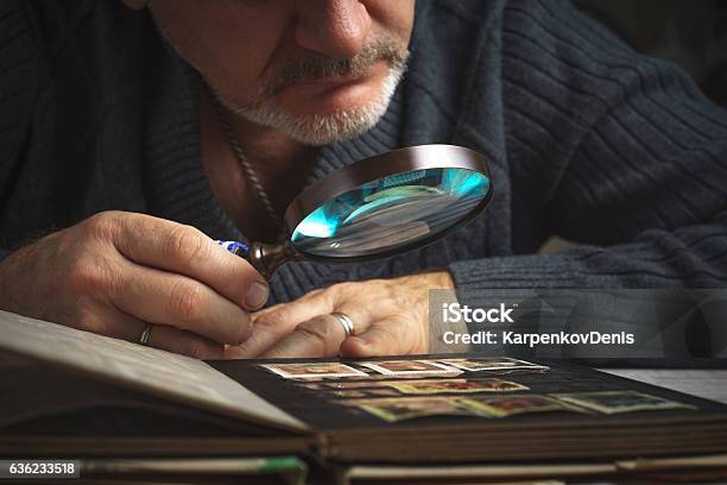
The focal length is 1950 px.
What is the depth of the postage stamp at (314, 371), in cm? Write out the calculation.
Edge pixels: (261, 366), (367, 376)
True size ~ 5.0 cm
Size in pixels = sqrt((367 - 261)**2 + (376 - 366)**2) = 106 px
Depth = focal length * true size / size in pixels = 1950 * 5.0 / 106 = 92.0 cm
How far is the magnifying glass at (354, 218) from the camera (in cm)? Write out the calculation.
Edge pixels: (219, 245), (487, 164)
True size ~ 13.8 cm
Size in pixels = sqrt((487 - 219)**2 + (245 - 164)**2) = 280 px
Depth = focal length * true size / size in pixels = 1950 * 13.8 / 280 = 96.1 cm
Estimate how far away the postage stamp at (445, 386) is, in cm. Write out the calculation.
Edge pixels: (386, 386), (526, 386)
True size ~ 6.3 cm
Size in pixels = 526 - 386 = 140 px
Depth = focal length * true size / size in pixels = 1950 * 6.3 / 140 = 87.8 cm
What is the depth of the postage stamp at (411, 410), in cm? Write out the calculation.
Edge pixels: (343, 401), (480, 415)
True size ~ 5.8 cm
Size in pixels = sqrt((480 - 343)**2 + (415 - 401)**2) = 138 px
Depth = focal length * true size / size in pixels = 1950 * 5.8 / 138 = 82.0 cm
